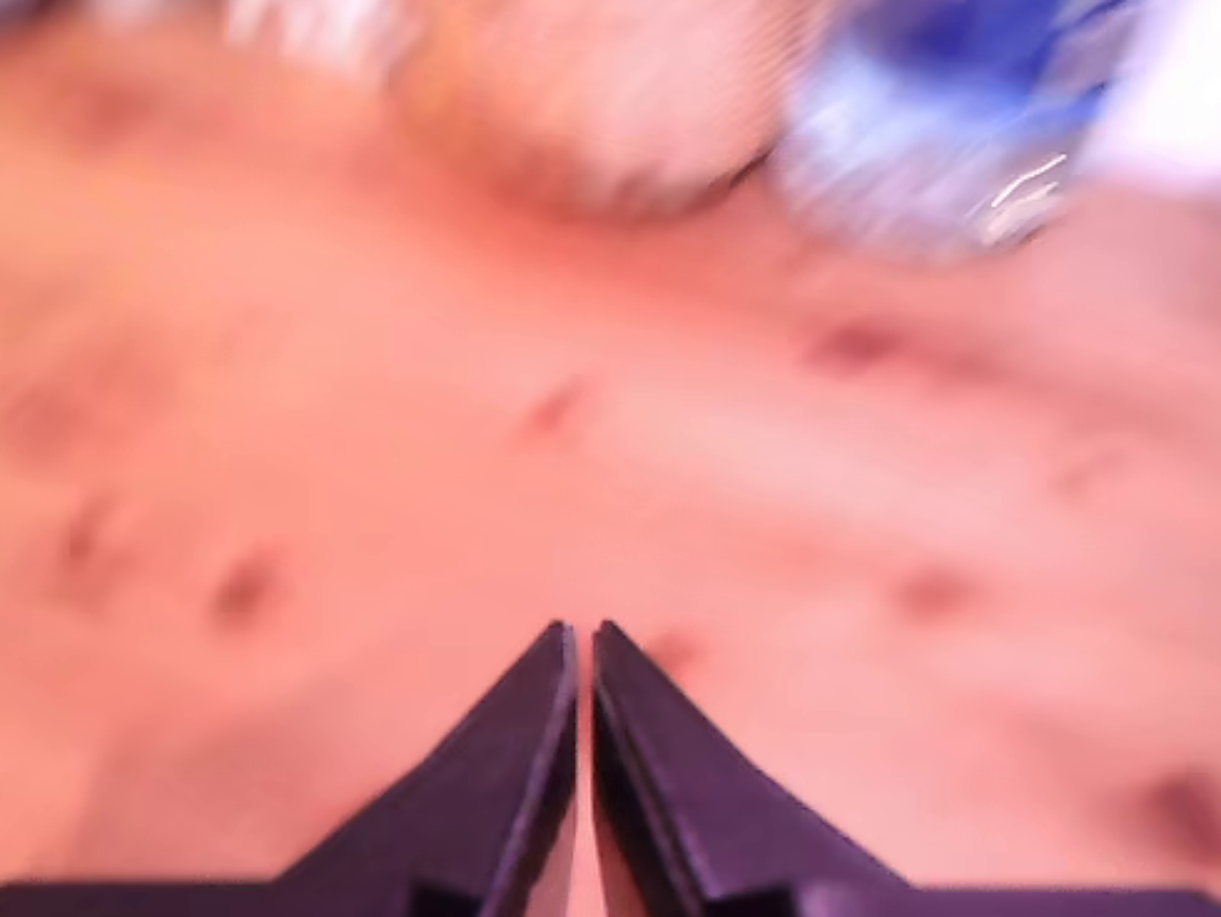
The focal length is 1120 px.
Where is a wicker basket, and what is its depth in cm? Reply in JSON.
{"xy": [606, 53], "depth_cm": 51.2}
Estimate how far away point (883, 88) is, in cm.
51.6
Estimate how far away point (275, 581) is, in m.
0.416
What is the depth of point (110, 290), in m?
0.525
